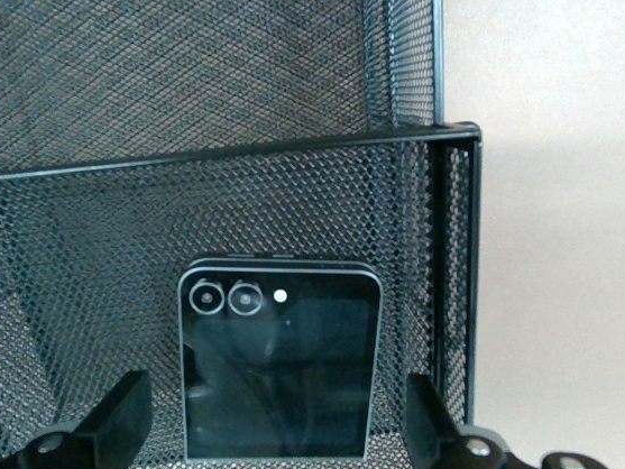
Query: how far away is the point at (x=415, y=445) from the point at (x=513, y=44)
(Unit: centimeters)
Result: 24.8 centimeters.
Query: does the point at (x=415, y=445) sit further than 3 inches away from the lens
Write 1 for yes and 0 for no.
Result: 1
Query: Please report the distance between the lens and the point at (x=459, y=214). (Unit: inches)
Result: 6.0 inches.
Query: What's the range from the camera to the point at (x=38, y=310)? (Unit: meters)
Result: 0.288 meters.
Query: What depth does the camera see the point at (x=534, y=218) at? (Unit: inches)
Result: 12.1 inches.
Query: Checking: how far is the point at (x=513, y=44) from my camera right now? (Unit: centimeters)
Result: 26.9 centimeters.
